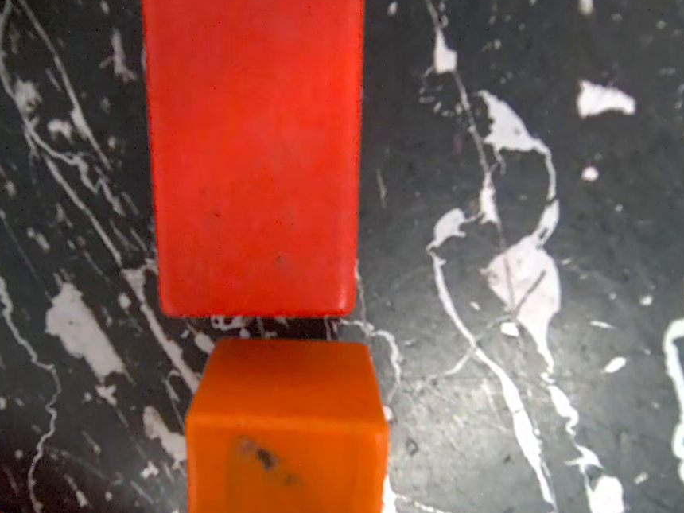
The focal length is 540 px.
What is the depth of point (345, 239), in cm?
7.5
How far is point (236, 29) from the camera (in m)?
0.07
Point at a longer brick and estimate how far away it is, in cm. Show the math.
Location: (253, 72)
Edge pixels: (145, 70), (363, 70)
Size in the image = 363 - 145 = 218 px
Actual size ≈ 2.8 cm
Depth = focal length × actual size / size in the image = 540 × 2.8 / 218 = 6.9 cm
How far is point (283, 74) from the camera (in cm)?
7.0
